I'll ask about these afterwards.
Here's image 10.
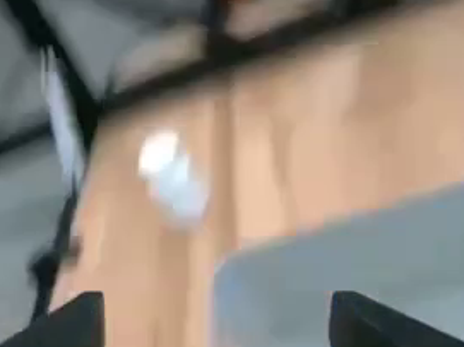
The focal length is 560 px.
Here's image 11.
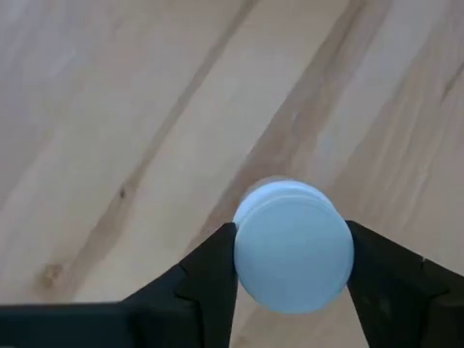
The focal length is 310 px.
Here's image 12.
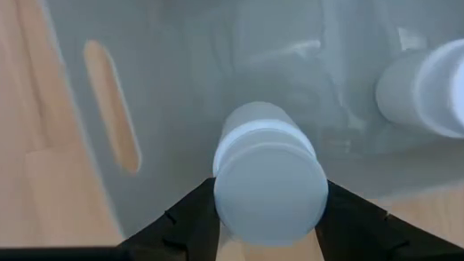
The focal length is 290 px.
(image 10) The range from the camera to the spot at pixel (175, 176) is 0.479 m.
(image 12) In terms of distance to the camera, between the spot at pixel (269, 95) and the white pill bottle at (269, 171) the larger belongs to the spot at pixel (269, 95).
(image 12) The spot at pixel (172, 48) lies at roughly 0.176 m from the camera.
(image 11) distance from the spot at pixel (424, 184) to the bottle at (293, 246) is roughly 0.127 m
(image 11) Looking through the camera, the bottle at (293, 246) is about 0.087 m away.
